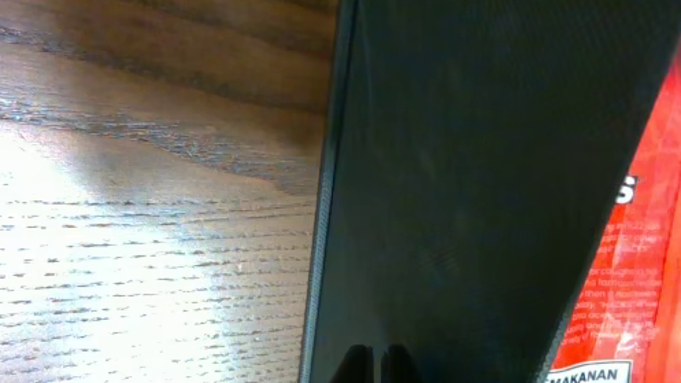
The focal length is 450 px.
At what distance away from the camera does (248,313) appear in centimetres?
13.7

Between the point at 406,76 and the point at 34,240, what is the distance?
9.2 centimetres

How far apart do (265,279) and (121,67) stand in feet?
0.22

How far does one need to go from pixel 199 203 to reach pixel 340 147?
0.04 meters

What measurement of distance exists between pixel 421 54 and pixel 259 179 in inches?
2.27

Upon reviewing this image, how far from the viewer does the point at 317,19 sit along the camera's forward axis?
0.362 ft

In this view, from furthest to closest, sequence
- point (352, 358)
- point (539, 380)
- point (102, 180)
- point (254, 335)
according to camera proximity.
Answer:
point (254, 335), point (102, 180), point (352, 358), point (539, 380)

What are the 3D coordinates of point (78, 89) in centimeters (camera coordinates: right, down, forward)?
(-5.4, -2.1, 9.8)

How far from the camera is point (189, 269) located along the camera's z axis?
4.89 inches

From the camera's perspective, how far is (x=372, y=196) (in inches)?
4.03

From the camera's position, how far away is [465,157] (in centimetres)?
7.2

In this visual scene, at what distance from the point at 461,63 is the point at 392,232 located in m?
0.04

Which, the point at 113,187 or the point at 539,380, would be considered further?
the point at 113,187

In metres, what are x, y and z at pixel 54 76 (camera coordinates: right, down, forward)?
(-0.058, -0.023, 0.095)

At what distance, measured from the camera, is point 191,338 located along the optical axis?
0.436ft

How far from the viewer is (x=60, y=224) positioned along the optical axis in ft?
0.35

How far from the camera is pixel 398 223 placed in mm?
92

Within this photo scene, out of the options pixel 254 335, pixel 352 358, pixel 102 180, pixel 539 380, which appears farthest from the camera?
pixel 254 335

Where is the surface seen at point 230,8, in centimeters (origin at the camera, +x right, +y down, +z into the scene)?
(-2.4, -4.0, 10.3)

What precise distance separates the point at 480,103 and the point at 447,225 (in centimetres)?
2.1

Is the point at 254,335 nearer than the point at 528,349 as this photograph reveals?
No

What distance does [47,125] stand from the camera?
98 millimetres

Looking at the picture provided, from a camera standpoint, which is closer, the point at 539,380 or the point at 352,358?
the point at 539,380
